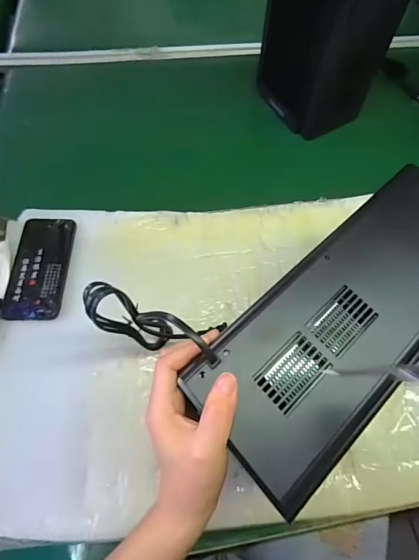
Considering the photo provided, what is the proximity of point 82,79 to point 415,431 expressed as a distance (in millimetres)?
851

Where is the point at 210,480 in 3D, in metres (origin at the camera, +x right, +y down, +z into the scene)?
(0.002, 0.147, 0.299)

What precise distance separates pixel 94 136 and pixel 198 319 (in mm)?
490

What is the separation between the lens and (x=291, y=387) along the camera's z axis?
319mm

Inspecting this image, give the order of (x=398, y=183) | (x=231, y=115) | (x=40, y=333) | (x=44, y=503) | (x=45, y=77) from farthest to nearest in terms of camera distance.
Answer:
(x=231, y=115) → (x=45, y=77) → (x=40, y=333) → (x=44, y=503) → (x=398, y=183)

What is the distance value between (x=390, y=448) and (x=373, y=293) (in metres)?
0.247

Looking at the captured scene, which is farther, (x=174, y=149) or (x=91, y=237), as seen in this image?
(x=174, y=149)

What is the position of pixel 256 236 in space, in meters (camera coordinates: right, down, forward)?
(0.076, -0.071, 0.592)

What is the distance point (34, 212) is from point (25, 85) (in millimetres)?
304

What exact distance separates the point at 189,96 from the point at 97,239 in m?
0.441

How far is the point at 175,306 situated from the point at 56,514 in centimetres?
26.5

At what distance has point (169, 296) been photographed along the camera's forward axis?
0.553 metres

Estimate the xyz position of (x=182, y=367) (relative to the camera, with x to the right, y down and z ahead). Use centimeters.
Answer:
(-2.2, 7.2, 33.0)

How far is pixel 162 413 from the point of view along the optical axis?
0.314 m

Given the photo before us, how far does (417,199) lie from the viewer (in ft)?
1.266

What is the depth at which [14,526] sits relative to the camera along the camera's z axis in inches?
18.08

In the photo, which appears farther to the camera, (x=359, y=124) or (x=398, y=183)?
(x=359, y=124)

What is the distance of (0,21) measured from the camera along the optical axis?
85.5 cm

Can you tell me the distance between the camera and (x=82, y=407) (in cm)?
50.3

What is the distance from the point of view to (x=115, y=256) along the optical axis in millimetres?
568

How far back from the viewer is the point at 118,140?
802mm

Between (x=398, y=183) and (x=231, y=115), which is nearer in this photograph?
(x=398, y=183)

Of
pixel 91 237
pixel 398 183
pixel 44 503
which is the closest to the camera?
pixel 398 183
